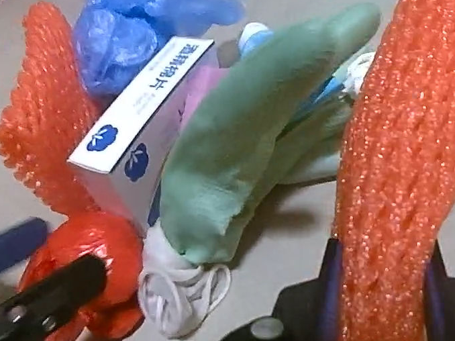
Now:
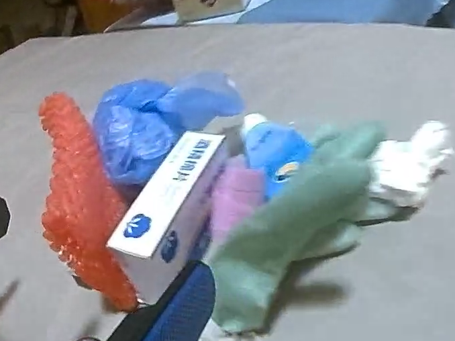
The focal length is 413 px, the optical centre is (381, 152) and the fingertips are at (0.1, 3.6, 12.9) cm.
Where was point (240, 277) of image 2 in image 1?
[194, 193]
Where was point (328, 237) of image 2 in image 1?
[315, 156]
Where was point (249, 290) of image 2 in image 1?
[205, 210]
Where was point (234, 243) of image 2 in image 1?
[183, 148]
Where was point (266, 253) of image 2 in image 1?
[219, 160]
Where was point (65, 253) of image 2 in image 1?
[21, 171]
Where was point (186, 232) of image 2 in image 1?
[159, 146]
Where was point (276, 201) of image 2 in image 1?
[220, 87]
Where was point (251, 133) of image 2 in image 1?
[249, 42]
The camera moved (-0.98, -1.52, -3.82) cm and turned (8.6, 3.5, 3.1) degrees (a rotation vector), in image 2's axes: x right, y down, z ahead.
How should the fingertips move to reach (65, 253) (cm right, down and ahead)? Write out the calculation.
In image 1: (21, 171)
Lens distortion: too large to triangulate
Depth ≈ 15.4 cm
Right of the camera ≈ -15.6 cm
Down from the camera ≈ 5.0 cm
From the fingertips = (right, down, depth) − fingertips = (-15.6, 5.0, 15.4) − (0.1, 3.6, 12.9) = (-15.7, 1.4, 2.5) cm
Between the fingers? no
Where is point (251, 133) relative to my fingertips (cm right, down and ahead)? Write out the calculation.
In image 1: (249, 42)
Lens distortion: too large to triangulate
Depth ≈ 30.4 cm
Right of the camera ≈ -9.9 cm
Down from the camera ≈ -1.4 cm
From the fingertips = (right, down, depth) − fingertips = (-9.9, -1.4, 30.4) − (0.1, 3.6, 12.9) = (-10.0, -5.0, 17.5) cm
Between the fingers? no
